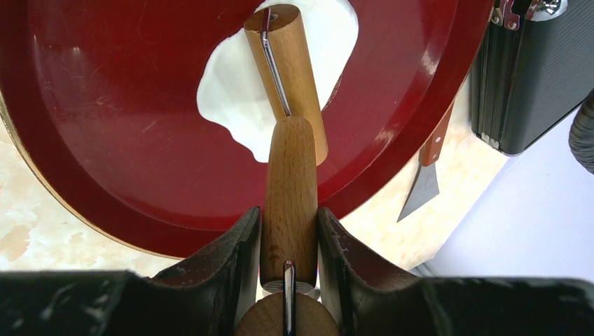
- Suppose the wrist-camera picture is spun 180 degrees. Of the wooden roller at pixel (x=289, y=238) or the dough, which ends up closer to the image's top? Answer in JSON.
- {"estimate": "the wooden roller"}
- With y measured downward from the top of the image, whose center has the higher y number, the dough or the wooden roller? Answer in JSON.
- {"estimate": "the wooden roller"}
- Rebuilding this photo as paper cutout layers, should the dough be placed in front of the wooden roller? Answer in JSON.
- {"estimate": "no"}
